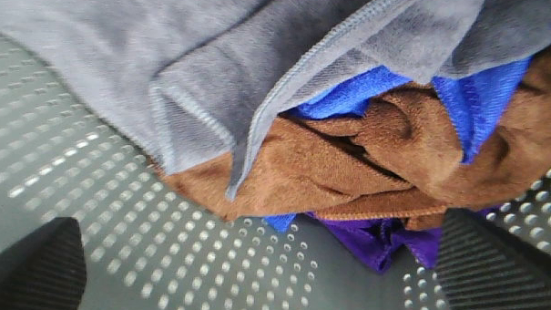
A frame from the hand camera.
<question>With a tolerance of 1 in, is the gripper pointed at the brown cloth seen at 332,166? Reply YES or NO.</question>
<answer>NO</answer>
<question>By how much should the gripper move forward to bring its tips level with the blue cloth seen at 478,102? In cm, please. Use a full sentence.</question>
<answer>Moving straight along its axis, the tool tip reaches the level of the blue cloth seen at 478,102 after 10 cm.</answer>
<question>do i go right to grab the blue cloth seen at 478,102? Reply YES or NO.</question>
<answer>YES</answer>
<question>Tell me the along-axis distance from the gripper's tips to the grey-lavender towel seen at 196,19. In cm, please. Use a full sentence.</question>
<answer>In the gripper's forward direction, the gap from the tips to the grey-lavender towel seen at 196,19 measures 16 cm.</answer>
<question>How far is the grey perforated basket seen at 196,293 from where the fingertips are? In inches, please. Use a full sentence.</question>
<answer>Distance from the claw tips to the grey perforated basket seen at 196,293 is estimated at 6 in.</answer>
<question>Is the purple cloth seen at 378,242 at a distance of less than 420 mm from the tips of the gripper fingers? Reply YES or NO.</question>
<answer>YES</answer>
